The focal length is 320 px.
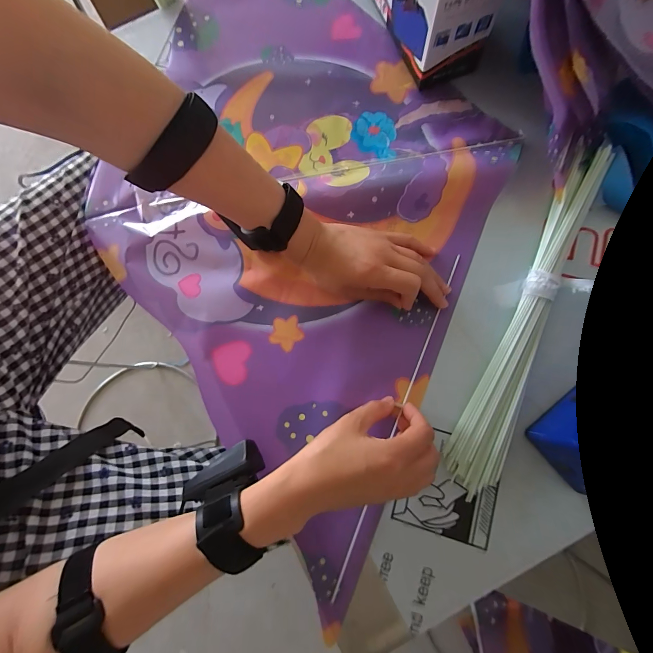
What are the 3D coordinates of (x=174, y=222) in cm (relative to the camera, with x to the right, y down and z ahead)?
(-17.8, -12.1, 37.7)

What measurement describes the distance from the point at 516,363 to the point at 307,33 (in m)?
0.48

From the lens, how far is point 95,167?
41.6cm

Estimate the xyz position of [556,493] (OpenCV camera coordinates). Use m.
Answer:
(0.210, 0.153, 0.295)

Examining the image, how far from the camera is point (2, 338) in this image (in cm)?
34.5

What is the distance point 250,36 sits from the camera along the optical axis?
1.388 ft

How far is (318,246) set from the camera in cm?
31.7

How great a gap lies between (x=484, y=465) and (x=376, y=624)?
0.17m

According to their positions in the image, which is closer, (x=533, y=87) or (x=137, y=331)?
(x=533, y=87)

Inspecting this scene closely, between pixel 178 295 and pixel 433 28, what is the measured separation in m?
0.39

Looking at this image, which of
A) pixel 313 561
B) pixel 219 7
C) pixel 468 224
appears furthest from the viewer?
pixel 219 7

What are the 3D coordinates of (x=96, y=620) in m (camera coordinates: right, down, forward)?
(-0.152, 0.194, 0.213)

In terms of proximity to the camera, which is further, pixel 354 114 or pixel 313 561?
pixel 354 114

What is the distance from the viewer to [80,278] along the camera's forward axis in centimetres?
40.8

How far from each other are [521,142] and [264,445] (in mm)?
441

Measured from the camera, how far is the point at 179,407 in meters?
0.79

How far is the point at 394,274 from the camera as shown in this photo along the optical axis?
11.98 inches

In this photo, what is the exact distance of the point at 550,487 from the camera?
0.977 feet

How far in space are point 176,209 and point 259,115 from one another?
157mm

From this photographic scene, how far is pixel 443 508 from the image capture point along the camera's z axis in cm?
30.9

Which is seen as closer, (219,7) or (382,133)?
(382,133)

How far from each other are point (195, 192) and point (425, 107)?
1.022 ft

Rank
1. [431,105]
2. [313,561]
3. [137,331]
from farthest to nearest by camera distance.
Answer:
[137,331] → [431,105] → [313,561]
